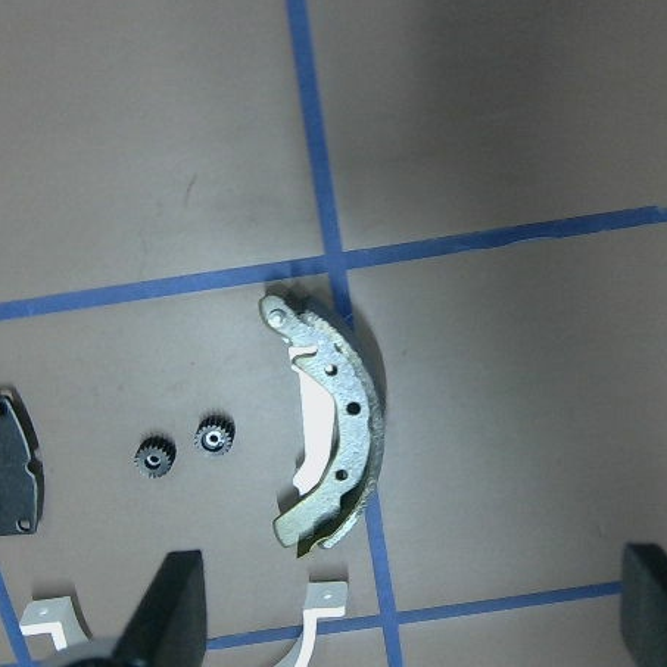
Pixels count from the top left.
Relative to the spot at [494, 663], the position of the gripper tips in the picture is higher.
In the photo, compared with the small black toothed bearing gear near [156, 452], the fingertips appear lower.
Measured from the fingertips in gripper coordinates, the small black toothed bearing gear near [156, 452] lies 13.2 cm to the left, 5.0 cm down and 24.3 cm forward.
